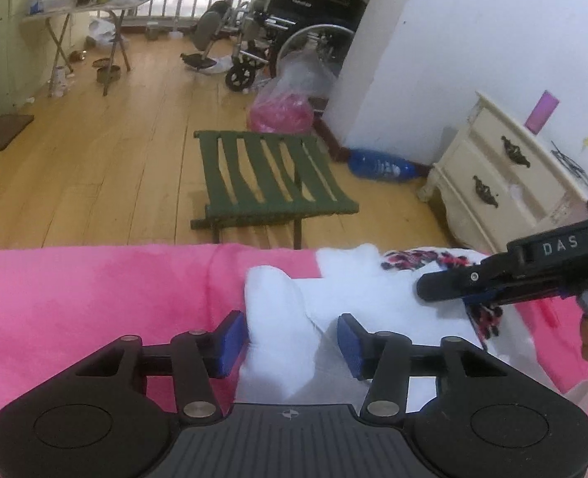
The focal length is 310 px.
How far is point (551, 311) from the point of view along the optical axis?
0.263 m

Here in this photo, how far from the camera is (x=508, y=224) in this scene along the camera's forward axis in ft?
2.698

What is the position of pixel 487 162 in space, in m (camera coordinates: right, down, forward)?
(0.662, -0.266, 0.895)

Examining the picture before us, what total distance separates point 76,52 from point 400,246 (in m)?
2.114

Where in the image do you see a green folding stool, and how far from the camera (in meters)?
(270,177), 0.593 meters

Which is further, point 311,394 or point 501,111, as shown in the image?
point 501,111

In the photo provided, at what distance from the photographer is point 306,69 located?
1173 mm

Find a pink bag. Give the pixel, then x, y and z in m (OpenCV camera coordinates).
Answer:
(282,113), at (-0.044, -0.498, 1.165)

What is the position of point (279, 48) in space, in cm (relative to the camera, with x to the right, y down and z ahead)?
(-6.7, -87.3, 123.5)

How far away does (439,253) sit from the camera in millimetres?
266

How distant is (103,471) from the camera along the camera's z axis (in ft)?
0.118

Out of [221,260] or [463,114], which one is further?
[463,114]

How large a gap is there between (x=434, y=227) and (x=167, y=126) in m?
1.140

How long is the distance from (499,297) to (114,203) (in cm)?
91.0

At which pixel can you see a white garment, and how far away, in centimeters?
(373, 297), 18.9 centimeters

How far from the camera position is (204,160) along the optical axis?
1.873 feet

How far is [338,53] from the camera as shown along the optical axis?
1.187 metres

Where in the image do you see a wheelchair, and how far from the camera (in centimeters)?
[291,28], 117.5 centimeters

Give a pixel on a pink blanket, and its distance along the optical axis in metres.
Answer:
(83, 306), 0.132 metres

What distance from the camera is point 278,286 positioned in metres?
0.165

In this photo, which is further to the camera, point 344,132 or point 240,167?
point 344,132

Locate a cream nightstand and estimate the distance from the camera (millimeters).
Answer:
(510, 177), 805 millimeters

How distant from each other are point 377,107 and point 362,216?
42.9 centimetres
